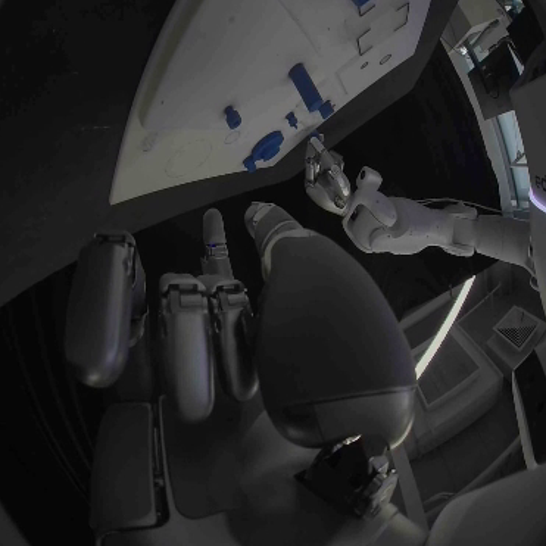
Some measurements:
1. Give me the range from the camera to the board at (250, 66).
0.117 m
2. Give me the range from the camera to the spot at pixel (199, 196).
0.353 m
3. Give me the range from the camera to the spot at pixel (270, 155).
0.318 m
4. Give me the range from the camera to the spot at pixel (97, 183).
0.134 m
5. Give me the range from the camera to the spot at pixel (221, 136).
0.208 m
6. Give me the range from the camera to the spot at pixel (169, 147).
0.165 m
